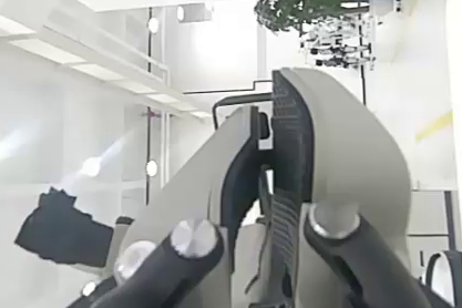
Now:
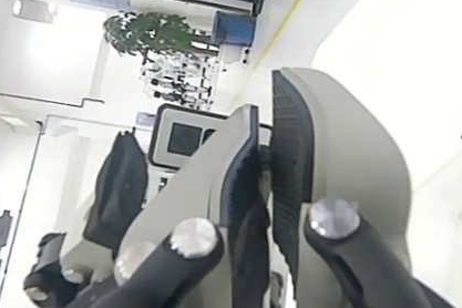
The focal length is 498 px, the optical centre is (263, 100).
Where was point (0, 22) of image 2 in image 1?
[170, 30]
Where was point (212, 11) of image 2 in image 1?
out of view
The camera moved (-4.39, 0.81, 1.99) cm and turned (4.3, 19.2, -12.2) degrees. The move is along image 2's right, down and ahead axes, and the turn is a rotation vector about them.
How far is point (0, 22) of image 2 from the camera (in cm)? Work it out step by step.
In image 1: (170, 30)
Lens distortion: small
With the camera's turn undone = (170, 30) rotated by (-4.3, -19.2, 12.2) degrees = (-3, 22)
Disparity in x = -3 − 0 = -3 px, too small to triangulate
Depth by eye ≈ 840.1 cm
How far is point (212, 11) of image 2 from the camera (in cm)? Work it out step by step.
In image 1: out of view, so can't triangulate
Depth by eye ≈ 632.2 cm
